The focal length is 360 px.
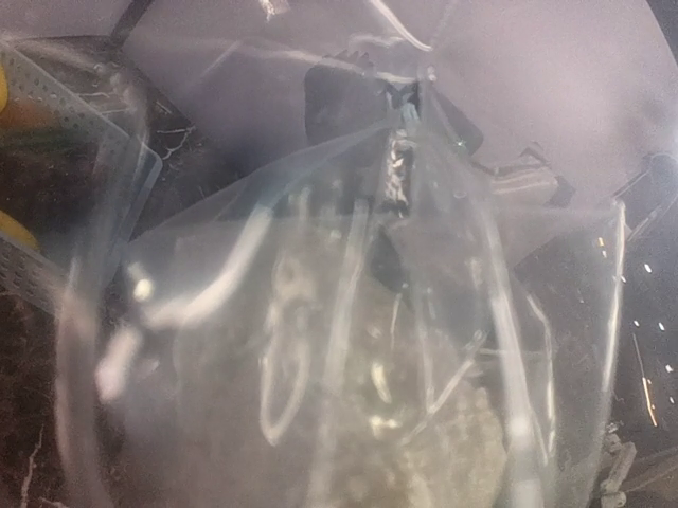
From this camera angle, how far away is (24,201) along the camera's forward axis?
0.799 ft

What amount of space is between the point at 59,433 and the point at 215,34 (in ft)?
2.40

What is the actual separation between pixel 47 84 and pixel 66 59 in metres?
0.23

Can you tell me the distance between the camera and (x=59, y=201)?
27.5 cm

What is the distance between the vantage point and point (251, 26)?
2.038 ft

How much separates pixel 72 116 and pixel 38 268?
0.20 m

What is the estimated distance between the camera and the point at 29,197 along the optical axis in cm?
24.5

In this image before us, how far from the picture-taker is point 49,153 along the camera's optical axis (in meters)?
0.28

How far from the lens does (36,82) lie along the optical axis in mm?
281

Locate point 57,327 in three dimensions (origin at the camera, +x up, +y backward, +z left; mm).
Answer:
(-65, -259, 245)

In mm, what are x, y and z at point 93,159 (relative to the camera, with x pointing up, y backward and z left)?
(104, -326, 255)

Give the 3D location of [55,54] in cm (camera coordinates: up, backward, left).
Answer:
(33.0, -41.4, 45.0)

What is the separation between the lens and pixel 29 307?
24.5 centimetres

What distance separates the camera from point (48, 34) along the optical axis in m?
0.43

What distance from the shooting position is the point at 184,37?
1.968 ft
